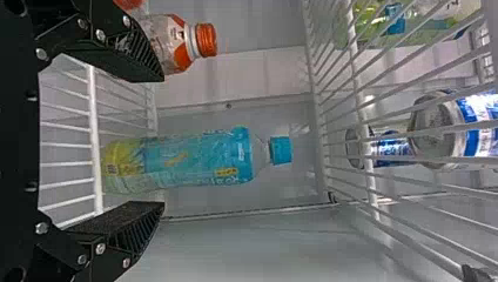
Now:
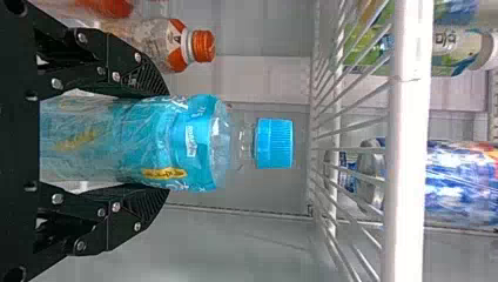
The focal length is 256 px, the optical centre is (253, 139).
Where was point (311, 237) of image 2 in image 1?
[349, 220]
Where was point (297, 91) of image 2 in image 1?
[295, 81]
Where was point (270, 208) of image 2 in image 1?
[289, 203]
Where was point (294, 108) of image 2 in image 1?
[296, 98]
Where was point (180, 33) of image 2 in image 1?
[182, 28]
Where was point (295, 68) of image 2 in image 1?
[290, 59]
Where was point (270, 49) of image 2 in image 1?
[262, 44]
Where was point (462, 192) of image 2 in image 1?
out of view
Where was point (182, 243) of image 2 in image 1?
[221, 250]
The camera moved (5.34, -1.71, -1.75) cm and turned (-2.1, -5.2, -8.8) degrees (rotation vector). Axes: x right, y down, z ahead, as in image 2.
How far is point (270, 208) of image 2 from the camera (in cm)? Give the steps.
Same point in image 1: (289, 203)
Lens distortion: small
Corrected for the turn = (289, 203) rotated by (2.1, 5.2, 8.8) degrees = (303, 201)
Parallax in x = 303 - 270 = 33 px
Pixels from centre = 303 - 253 = 50 px
Depth = (focal length * move right - pixels from centre * move ahead) / parallax = (256 * 5.34 - 50 * (-1.75)) / 33 = (1367.04 - (-87.5)) / 33 = 1454.54 / 33 = 44.1 cm
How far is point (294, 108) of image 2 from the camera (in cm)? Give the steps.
Same point in image 1: (296, 98)
Lens distortion: small
Corrected for the turn = (296, 98) rotated by (2.1, 5.2, 8.8) degrees = (327, 96)
Parallax in x = 327 - 294 = 33 px
Pixels from centre = 327 - 253 = 74 px
Depth = (focal length * move right - pixels from centre * move ahead) / parallax = (256 * 5.34 - 74 * (-1.75)) / 33 = (1367.04 - (-129.5)) / 33 = 1496.54 / 33 = 45.3 cm
